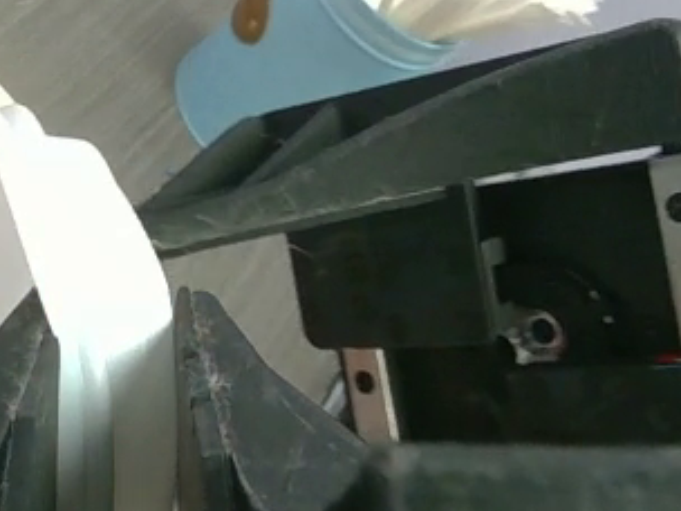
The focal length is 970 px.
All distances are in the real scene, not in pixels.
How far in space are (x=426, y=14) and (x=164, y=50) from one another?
0.649 ft

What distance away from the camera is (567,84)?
0.190m

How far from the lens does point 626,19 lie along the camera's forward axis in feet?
2.405

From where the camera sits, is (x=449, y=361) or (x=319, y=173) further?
(x=449, y=361)

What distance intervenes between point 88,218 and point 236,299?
447 mm

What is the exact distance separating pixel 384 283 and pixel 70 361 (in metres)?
0.128

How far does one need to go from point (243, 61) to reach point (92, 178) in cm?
43.7

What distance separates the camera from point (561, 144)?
0.630ft

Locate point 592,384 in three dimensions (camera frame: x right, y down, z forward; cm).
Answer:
(5.0, 2.6, 21.5)

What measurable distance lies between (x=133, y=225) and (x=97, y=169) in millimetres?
12

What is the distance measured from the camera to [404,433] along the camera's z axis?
24.6 cm

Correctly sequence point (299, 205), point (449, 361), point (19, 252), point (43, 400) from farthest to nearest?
point (449, 361), point (299, 205), point (19, 252), point (43, 400)

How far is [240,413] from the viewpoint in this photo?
94mm

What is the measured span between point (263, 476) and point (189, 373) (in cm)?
3.0

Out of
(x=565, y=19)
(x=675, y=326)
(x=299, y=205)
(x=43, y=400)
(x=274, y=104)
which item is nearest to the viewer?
(x=43, y=400)

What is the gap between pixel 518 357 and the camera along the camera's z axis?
0.754ft

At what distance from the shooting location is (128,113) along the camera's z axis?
0.575m

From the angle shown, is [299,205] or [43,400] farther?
[299,205]

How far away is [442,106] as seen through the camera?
191 millimetres

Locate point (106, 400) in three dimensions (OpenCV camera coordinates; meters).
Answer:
(-0.029, 0.018, 0.116)

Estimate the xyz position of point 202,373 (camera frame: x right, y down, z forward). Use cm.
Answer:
(-1.5, 1.3, 10.5)

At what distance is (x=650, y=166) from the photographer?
20.6 centimetres

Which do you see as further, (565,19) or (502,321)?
(565,19)
